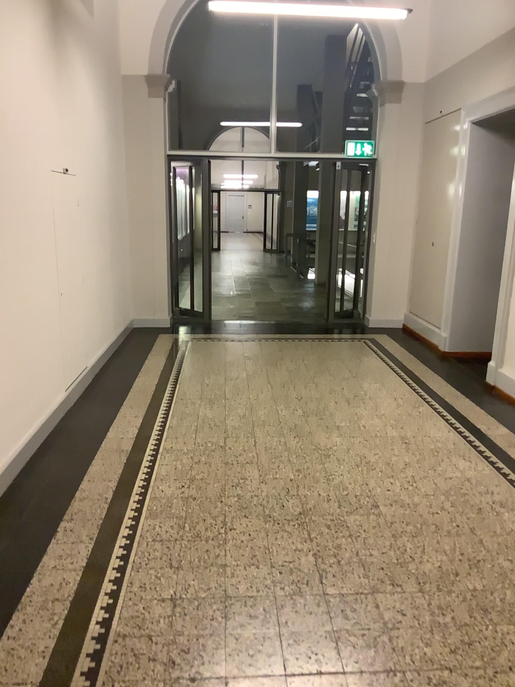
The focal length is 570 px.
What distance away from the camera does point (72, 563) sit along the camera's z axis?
244 cm

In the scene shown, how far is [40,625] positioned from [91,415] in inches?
85.1

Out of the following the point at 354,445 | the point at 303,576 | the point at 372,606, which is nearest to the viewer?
the point at 372,606

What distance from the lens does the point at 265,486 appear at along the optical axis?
3.17m

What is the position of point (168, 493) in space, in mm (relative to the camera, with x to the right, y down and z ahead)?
(-471, 850, 3066)

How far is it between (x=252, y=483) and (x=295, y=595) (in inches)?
37.9

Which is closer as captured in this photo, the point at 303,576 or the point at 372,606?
the point at 372,606

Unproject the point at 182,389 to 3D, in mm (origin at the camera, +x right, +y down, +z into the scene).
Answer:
(-621, 446, 4777)

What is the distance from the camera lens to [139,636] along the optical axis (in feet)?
6.73

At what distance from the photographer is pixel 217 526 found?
2.76m

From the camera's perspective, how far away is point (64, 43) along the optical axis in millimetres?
4176

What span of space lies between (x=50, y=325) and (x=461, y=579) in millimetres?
2914

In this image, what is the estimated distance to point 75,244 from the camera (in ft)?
14.8

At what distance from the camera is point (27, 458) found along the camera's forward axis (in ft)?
11.1

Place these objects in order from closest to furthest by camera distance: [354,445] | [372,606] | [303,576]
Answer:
[372,606] → [303,576] → [354,445]

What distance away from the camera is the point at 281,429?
3.97 m

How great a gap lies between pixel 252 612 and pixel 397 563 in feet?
2.33

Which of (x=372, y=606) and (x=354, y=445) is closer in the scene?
(x=372, y=606)

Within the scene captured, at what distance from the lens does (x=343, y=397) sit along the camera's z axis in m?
4.68

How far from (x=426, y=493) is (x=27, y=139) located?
10.1ft

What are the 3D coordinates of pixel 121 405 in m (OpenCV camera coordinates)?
(-1.04, 0.53, 4.38)

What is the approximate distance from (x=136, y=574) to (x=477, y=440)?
2.52 m
